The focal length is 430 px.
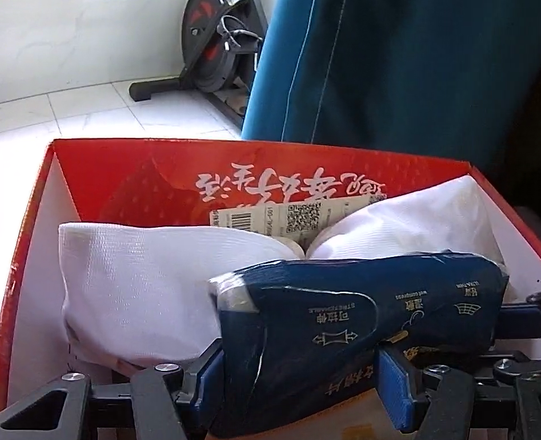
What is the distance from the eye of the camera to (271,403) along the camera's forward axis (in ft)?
0.465

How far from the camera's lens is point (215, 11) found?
142.8cm

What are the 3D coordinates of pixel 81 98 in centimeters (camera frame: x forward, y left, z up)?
(163.7, 80.1, 51.9)

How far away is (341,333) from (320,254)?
0.352 feet

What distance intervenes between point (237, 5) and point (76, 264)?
4.632ft

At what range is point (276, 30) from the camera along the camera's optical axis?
0.386 metres

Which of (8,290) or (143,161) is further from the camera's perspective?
(143,161)

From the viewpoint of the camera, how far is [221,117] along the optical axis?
5.451ft

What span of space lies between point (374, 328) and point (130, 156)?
0.570ft

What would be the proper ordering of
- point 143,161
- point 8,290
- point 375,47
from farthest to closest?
point 375,47 → point 143,161 → point 8,290

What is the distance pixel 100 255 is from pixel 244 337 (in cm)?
5.8

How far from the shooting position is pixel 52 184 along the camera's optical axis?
217 mm

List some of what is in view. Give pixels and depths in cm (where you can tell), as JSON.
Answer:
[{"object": "dark blue soft pack", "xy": [355, 313], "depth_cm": 14.8}, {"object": "barcode label", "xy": [275, 219], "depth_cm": 30.0}, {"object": "open red box", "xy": [23, 273], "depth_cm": 15.9}, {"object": "teal curtain", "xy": [424, 5], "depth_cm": 34.4}, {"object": "exercise bike", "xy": [217, 27]}]

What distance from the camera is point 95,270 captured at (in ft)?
0.477

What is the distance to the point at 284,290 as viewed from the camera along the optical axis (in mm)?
145

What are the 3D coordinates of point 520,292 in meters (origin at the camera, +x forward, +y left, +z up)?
(0.254, -0.170, -0.048)

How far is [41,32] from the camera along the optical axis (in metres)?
1.469

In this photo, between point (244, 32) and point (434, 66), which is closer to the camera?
point (434, 66)
